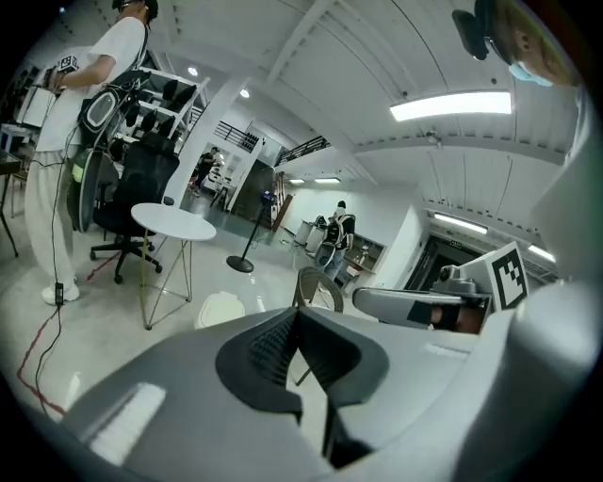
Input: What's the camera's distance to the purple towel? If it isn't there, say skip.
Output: skip
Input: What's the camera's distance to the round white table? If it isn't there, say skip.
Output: 60 cm
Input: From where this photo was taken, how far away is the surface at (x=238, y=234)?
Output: 233 cm
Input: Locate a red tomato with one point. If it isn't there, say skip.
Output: skip
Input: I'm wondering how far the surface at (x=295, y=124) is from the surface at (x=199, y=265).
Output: 819 cm
